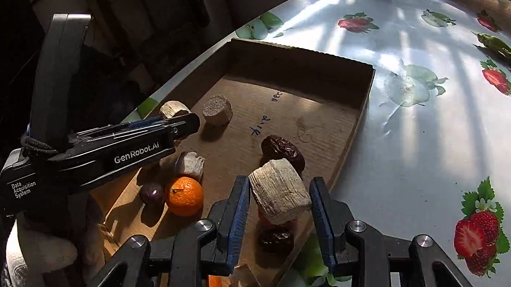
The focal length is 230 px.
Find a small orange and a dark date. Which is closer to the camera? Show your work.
Small orange: at (185, 193), depth ≈ 17.1 cm
Dark date: at (275, 147), depth ≈ 19.1 cm
Comparison: 17.1 < 19.1
Answer: small orange
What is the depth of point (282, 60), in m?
0.28
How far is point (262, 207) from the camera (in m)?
0.11
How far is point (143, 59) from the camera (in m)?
1.43
